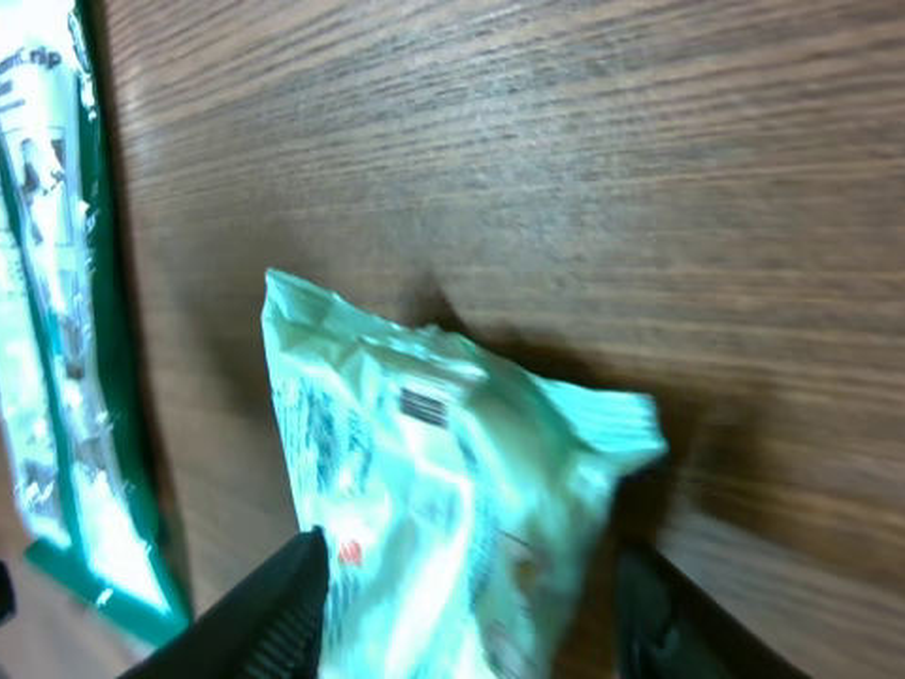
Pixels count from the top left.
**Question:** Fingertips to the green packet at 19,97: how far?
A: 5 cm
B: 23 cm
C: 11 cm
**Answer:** B

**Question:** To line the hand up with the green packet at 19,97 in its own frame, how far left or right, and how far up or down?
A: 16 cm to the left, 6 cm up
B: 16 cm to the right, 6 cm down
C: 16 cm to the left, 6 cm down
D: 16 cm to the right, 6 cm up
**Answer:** A

